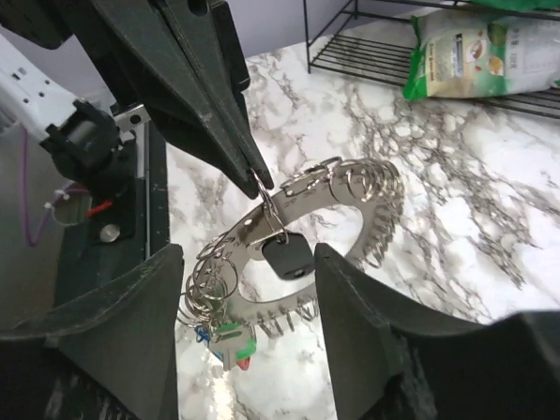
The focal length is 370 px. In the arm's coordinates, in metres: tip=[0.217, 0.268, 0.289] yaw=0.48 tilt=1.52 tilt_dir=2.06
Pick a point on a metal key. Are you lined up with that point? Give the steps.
Metal key: pixel (290, 258)
Going straight down, the gripper lands at: (301, 387)
Gap right in the picture ≈ 0.016 m (as if seen from straight overhead; perspective puts the point's pixel left of the landing spot)
Gap up in the picture ≈ 0.010 m
Picture right, in the arm's axes = (cos(yaw), sin(yaw)) = (cos(0.48), sin(0.48)) = (0.887, 0.462)
Picture up, in the arm's axes = (-sin(yaw), cos(yaw)) = (-0.462, 0.887)
Move = gap right × picture right + gap up × picture up = 0.016 × (0.887, 0.462) + 0.010 × (-0.462, 0.887) = (0.010, 0.016) m
Target = tip + move = (0.217, 0.268) + (0.010, 0.016) = (0.227, 0.284) m
Length of the move = √(0.010² + 0.016²) = 0.019 m
Lined up (within 0.02 m)? 0.019 < 0.02, so yes
